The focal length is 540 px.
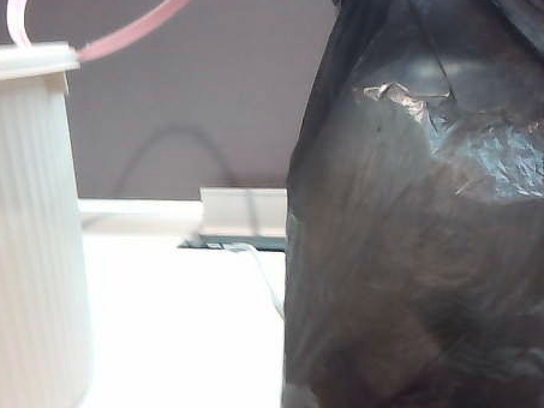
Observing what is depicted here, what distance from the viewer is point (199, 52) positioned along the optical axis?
2.477ft

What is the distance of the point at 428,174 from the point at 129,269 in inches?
19.59

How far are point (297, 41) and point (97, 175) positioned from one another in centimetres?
38.3

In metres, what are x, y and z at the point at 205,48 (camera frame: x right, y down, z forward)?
(-0.088, -0.209, 0.751)

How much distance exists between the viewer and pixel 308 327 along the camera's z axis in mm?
275

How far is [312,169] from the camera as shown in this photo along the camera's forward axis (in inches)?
11.22

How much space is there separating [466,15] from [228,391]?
0.313m

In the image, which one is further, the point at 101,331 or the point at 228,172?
the point at 228,172

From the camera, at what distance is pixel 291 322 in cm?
29.2

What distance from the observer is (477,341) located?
0.773ft

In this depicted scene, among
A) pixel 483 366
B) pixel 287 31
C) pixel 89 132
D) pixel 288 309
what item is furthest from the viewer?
pixel 89 132

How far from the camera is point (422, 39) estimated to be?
0.842 ft

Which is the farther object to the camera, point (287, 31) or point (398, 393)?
point (287, 31)

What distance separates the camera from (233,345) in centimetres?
48.5

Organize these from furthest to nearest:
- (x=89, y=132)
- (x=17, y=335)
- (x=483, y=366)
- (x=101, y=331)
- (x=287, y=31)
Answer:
(x=89, y=132), (x=287, y=31), (x=101, y=331), (x=17, y=335), (x=483, y=366)

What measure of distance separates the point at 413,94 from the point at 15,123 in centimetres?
22.6

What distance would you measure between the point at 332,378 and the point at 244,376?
0.194 metres

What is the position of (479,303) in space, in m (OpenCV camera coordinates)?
(0.093, 0.044, 0.237)

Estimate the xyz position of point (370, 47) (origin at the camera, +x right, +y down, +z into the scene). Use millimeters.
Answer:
(49, -77, 268)

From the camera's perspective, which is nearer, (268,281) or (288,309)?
(288,309)

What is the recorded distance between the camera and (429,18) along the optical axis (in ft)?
0.836

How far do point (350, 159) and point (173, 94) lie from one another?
568 mm

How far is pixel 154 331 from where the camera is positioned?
520 millimetres
